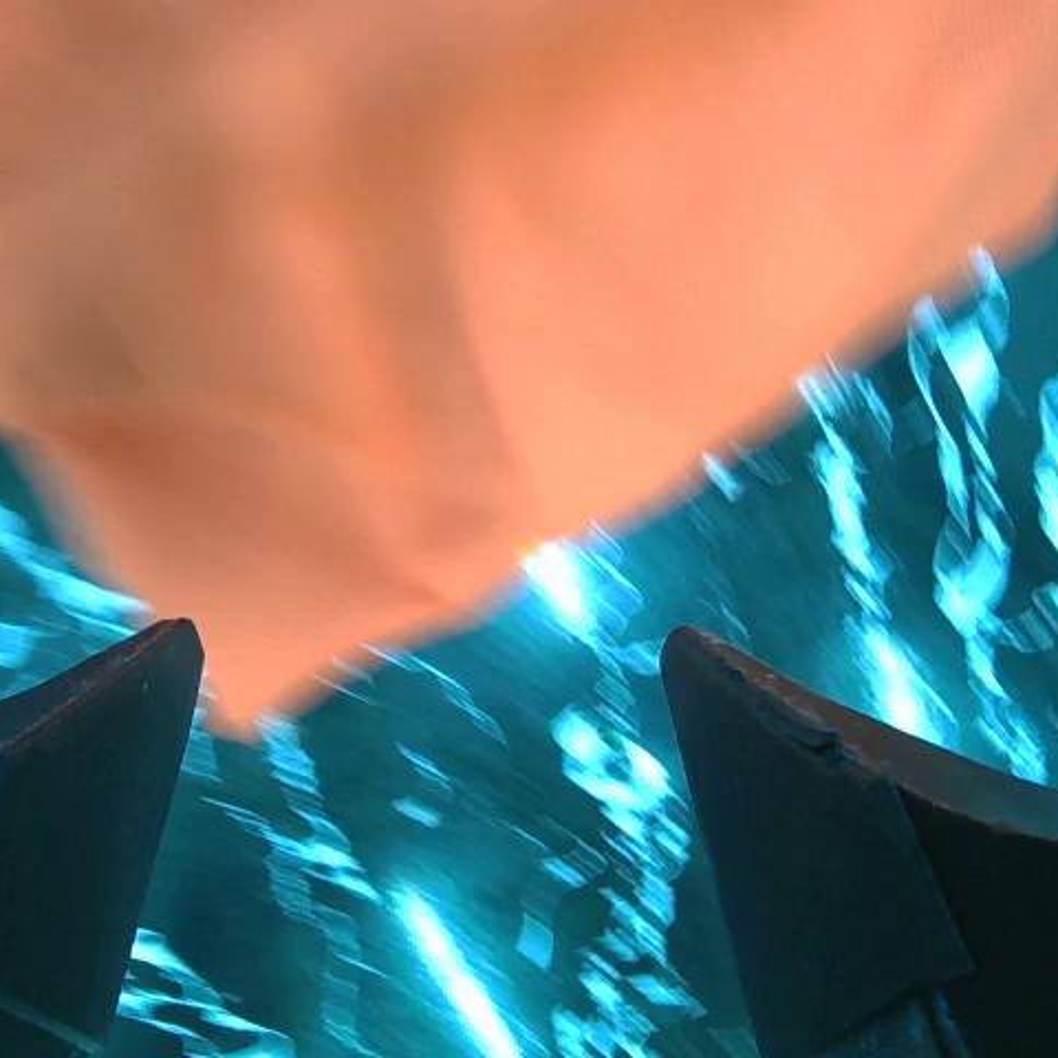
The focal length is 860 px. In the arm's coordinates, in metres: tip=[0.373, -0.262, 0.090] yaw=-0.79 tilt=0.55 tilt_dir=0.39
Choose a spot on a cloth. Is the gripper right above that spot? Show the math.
Cloth: at (342, 298)
Where the gripper would land: (361, 498)
Offset right in the image ≈ -0.004 m
Offset up in the image ≈ 0.052 m
Image right, in the arm's axes = (cos(yaw), sin(yaw)) = (cos(-0.79), sin(-0.79)) = (0.704, -0.710)
Image up, in the arm's axes = (-sin(yaw), cos(yaw)) = (0.710, 0.704)
Move = offset right × image right + offset up × image up = -0.004 × (0.704, -0.710) + 0.052 × (0.710, 0.704) = (0.034, 0.039) m
New position = tip + move = (0.373, -0.262) + (0.034, 0.039) = (0.407, -0.223) m
Distance to move = √(0.034² + 0.039²) = 0.052 m
Lined up (within 0.02 m)? 0.052 ≥ 0.02, so no
